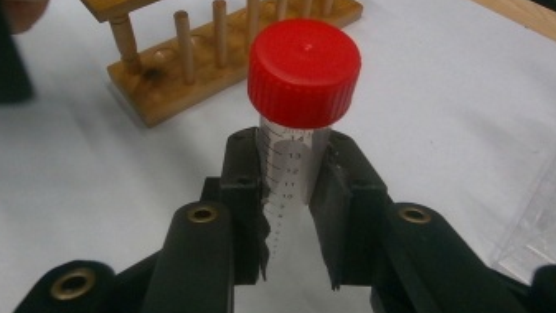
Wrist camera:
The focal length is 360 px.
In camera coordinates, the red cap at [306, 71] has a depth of 5.2 cm.
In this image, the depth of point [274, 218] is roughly 9.5 cm.
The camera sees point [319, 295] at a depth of 20.6 cm.
